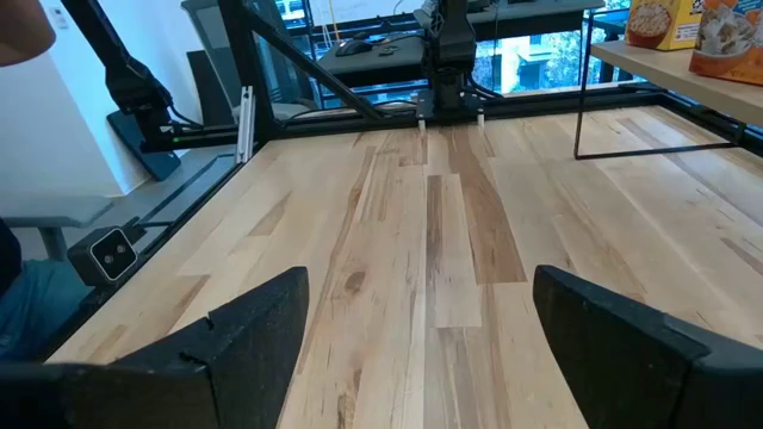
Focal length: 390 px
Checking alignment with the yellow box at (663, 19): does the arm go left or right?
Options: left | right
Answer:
right
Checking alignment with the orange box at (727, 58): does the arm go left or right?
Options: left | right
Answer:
right
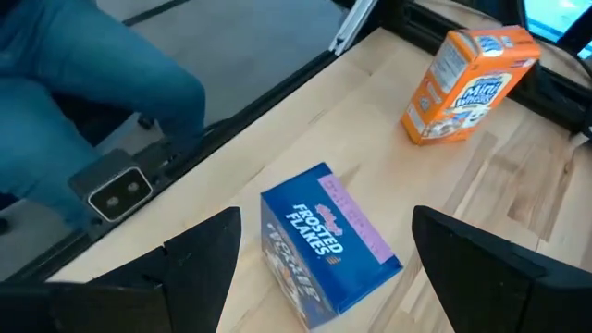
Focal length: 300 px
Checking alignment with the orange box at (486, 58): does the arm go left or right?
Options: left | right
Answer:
right
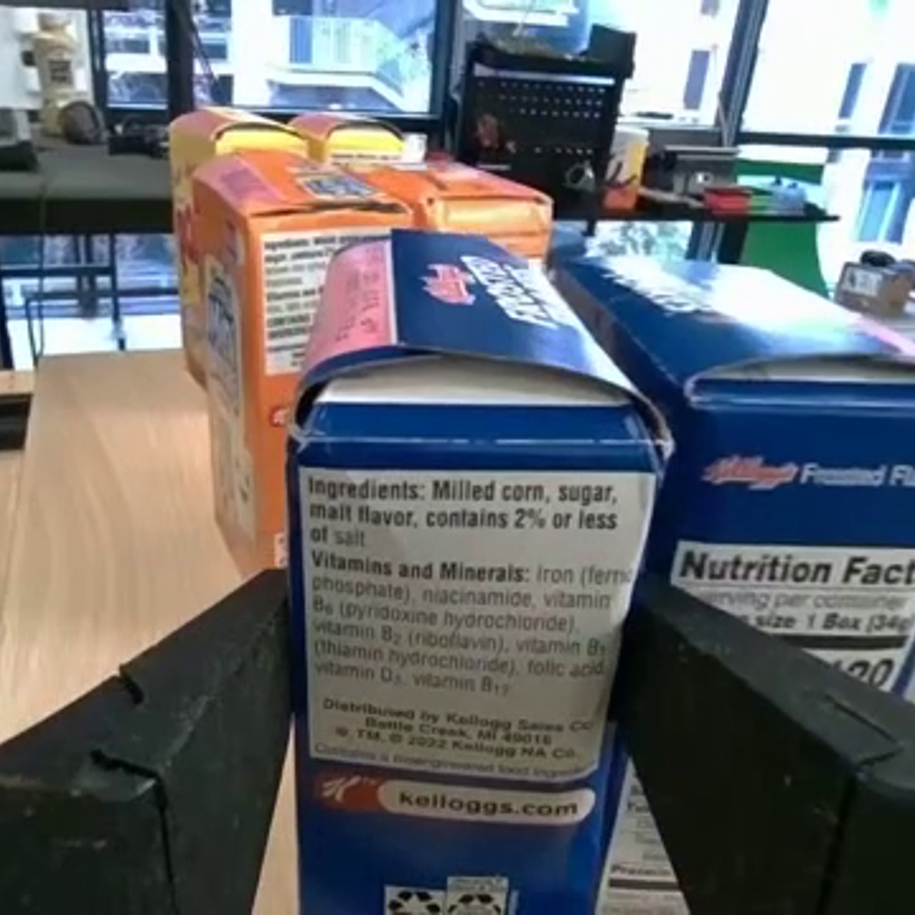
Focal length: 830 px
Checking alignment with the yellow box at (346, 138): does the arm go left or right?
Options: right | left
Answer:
left
